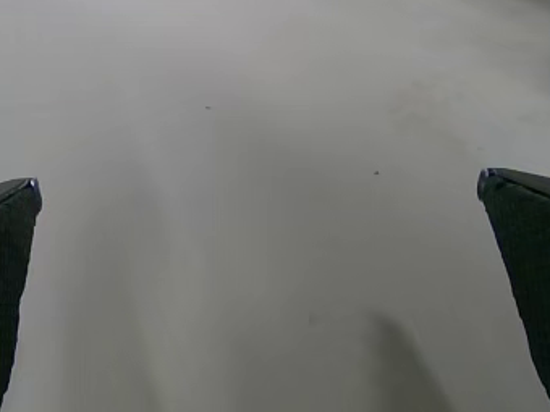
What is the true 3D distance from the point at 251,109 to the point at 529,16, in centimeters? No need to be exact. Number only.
9
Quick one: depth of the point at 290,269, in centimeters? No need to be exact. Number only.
14
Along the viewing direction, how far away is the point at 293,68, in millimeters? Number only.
182
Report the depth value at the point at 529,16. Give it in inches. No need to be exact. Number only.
8
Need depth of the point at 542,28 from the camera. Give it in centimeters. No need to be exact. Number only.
19
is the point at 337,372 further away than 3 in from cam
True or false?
true
